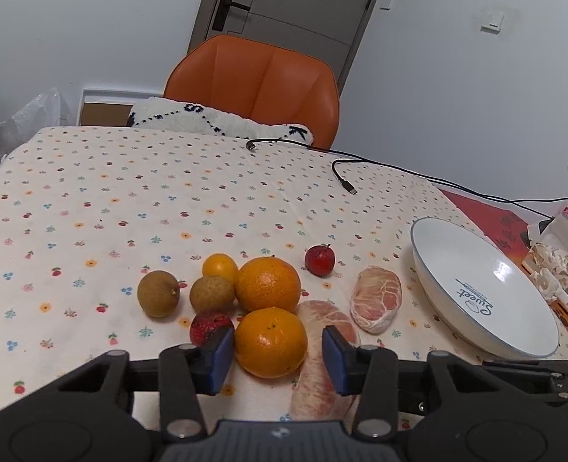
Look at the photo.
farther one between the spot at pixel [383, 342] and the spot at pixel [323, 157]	The spot at pixel [323, 157]
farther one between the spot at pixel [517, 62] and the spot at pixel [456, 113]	The spot at pixel [456, 113]
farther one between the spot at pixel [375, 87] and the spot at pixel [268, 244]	The spot at pixel [375, 87]
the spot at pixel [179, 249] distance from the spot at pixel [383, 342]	0.169 m
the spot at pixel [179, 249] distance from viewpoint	0.239 m
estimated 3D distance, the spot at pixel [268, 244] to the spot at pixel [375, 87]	1.516 m
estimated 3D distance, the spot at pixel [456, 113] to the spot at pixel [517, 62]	0.341 m
